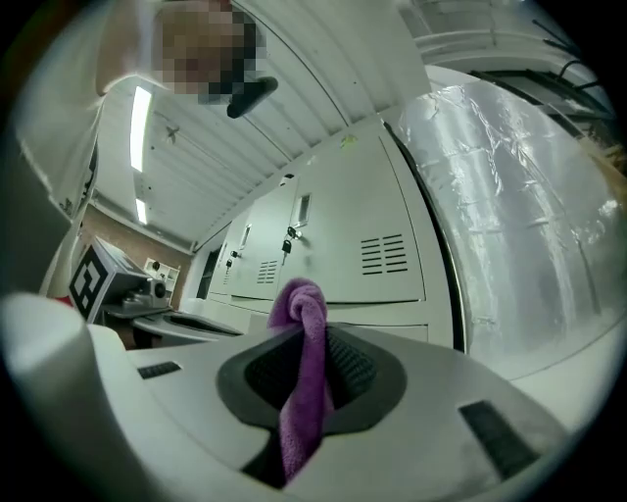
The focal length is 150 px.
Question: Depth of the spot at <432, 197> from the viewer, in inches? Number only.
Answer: 7.4

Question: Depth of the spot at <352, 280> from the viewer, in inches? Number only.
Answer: 8.7

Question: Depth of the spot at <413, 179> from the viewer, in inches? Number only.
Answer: 8.8

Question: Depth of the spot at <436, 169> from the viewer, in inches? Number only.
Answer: 7.6

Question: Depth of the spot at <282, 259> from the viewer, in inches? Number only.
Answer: 14.3

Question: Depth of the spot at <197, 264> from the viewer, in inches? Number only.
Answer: 130.5

